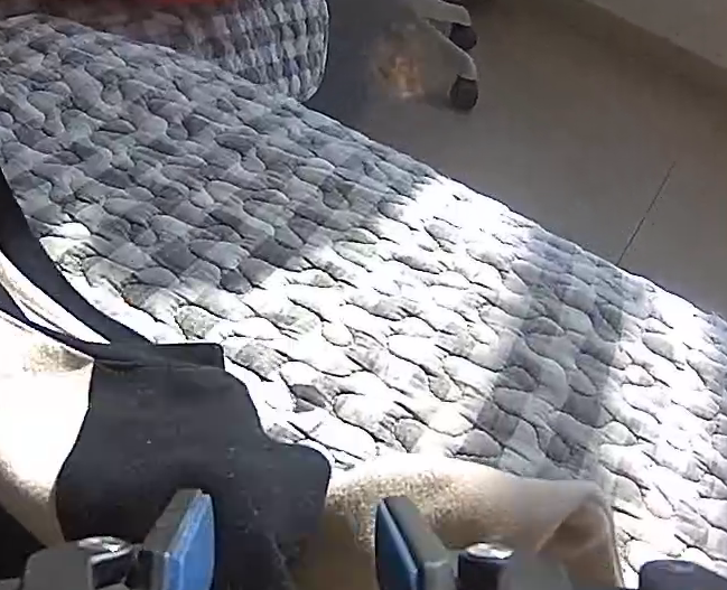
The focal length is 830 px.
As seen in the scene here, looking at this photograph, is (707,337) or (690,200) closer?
(707,337)

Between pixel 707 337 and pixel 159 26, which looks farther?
pixel 159 26

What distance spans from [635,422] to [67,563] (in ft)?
1.011

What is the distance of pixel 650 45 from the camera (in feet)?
6.840

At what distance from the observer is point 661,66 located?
2100 millimetres

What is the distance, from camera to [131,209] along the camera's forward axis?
380 mm

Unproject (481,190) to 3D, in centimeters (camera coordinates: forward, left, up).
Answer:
(133.8, -19.1, 16.8)

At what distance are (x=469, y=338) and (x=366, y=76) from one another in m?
0.710

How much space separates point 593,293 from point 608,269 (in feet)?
0.162

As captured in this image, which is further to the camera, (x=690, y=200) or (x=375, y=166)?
(x=690, y=200)

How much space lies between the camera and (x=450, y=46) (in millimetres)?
1532

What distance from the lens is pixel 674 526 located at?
0.308 meters

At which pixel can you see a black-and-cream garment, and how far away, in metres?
[14, 350], 0.234 metres

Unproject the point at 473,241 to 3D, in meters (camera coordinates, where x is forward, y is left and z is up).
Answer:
(0.426, -0.057, 0.028)

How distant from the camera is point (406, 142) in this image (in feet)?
4.559

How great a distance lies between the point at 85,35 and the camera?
19.52 inches

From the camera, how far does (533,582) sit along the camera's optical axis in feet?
0.279

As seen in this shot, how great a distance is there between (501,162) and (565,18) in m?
0.960
